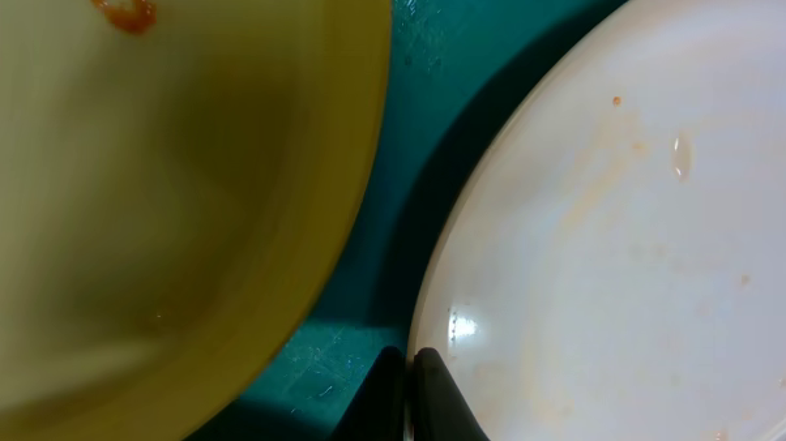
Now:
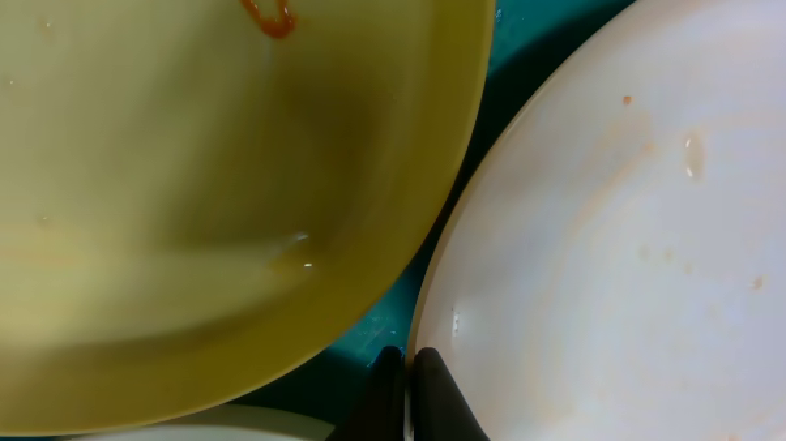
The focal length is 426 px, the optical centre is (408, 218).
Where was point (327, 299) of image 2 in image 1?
[226, 346]
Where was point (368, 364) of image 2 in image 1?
[291, 411]
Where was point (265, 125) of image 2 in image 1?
[131, 142]
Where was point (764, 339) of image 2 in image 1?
[713, 343]
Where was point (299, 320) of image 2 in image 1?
[194, 373]
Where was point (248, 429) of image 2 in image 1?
out of view
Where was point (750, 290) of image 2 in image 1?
[696, 294]
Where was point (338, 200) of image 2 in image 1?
[233, 227]
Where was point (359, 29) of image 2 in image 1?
[238, 22]
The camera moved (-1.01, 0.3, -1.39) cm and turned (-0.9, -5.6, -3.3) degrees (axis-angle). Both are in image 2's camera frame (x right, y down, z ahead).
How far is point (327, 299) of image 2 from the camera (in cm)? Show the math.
In image 1: (226, 346)
Lens distortion: small
Corrected for the turn = (226, 346) rotated by (0.9, 5.6, 3.3) degrees = (268, 325)
Disparity in x = 268 - 327 = -59 px
Pixels from centre = 268 - 408 = -140 px
Depth = (focal length * move right - pixels from centre * move ahead) / disparity = (426 * (-1.01) - (-140) * (-1.39)) / (-59) = (-430.26 - 194.6) / (-59) = -624.86 / (-59) = 10.6 cm
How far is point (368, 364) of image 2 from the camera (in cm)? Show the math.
In image 1: (291, 411)
Lens distortion: small
Corrected for the turn = (291, 411) rotated by (0.9, 5.6, 3.3) degrees = (325, 393)
Disparity in x = 325 - 368 = -43 px
Pixels from centre = 325 - 408 = -83 px
Depth = (focal length * move right - pixels from centre * move ahead) / disparity = (426 * (-1.01) - (-83) * (-1.39)) / (-43) = (-430.26 - 115.37) / (-43) = -545.63 / (-43) = 12.7 cm
